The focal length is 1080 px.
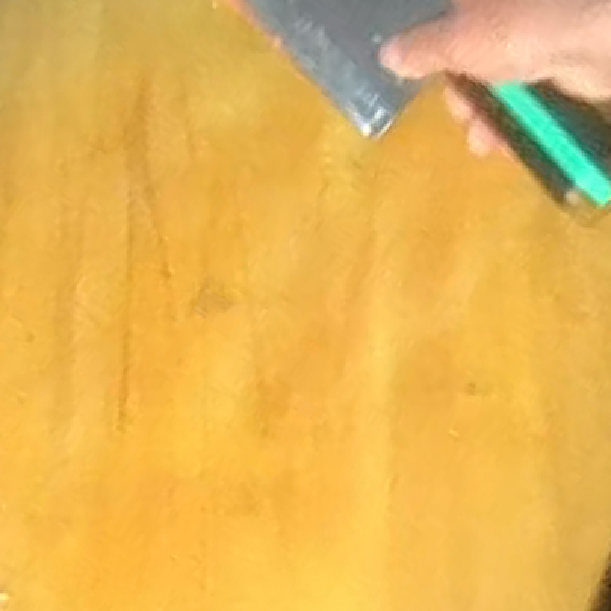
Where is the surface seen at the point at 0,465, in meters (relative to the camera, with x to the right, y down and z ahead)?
(-0.118, 0.062, 0.426)

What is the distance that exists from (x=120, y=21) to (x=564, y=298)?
0.800 feet

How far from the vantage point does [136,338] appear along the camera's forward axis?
449 mm

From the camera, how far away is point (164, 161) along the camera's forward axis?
0.488m

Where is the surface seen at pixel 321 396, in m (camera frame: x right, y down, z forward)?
(0.007, 0.037, 0.434)

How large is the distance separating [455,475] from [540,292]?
8.8 cm

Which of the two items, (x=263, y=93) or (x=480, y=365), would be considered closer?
(x=480, y=365)

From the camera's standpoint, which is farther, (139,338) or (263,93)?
(263,93)

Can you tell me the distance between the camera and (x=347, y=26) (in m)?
0.494

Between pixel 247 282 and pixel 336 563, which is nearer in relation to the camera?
pixel 336 563

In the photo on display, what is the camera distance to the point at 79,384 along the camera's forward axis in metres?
0.441

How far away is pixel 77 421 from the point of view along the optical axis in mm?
434

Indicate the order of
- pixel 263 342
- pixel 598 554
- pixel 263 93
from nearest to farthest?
pixel 598 554
pixel 263 342
pixel 263 93

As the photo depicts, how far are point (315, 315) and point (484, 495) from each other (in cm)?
10.3

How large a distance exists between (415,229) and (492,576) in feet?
0.503

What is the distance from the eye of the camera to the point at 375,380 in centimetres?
43.6

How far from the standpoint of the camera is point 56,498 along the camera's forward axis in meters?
0.419

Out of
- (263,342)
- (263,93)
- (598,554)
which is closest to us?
(598,554)

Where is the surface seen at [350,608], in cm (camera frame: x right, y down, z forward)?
(1.7, 11.2, 39.5)

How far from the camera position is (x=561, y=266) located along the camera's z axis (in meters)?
0.452

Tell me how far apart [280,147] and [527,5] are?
0.417 feet

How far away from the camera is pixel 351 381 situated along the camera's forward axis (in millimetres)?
437

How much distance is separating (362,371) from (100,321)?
11.1cm
